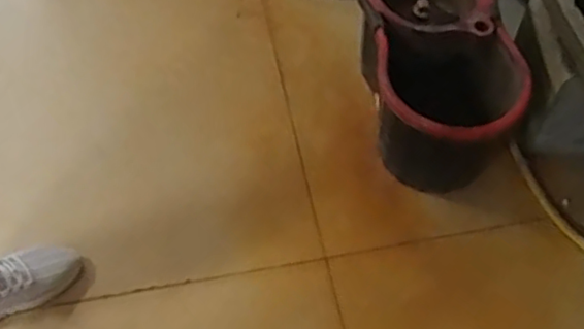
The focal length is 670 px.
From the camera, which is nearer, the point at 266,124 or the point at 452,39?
the point at 452,39

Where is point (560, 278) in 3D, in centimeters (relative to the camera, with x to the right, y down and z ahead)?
(43.5, 18.5, 105.4)

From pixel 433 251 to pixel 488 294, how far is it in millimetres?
114

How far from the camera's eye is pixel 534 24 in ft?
3.940

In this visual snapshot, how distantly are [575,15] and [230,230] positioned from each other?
25.91 inches

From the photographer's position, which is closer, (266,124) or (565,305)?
(565,305)

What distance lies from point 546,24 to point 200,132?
2.188 ft

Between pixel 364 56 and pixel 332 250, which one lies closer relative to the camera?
pixel 332 250

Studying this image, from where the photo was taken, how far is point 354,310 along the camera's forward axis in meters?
1.060

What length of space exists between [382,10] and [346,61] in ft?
0.673

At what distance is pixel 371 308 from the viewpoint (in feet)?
3.477

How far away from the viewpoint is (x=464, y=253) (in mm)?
1096

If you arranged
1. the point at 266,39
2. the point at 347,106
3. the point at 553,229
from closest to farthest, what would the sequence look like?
the point at 553,229
the point at 347,106
the point at 266,39

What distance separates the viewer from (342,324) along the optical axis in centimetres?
105.1

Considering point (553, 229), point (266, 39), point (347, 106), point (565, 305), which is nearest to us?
point (565, 305)

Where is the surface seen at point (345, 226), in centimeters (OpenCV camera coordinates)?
(9.2, 10.6, 113.5)

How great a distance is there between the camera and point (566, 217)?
1.183 meters

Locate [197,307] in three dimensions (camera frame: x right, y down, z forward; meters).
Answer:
(-0.151, 0.231, 1.073)

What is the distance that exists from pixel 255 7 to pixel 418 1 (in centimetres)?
39.7

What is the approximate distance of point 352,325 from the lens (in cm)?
104.7

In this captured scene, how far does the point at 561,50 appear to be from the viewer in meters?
1.069

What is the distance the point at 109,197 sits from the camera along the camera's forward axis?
3.959 ft

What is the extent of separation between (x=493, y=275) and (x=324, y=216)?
0.982 feet
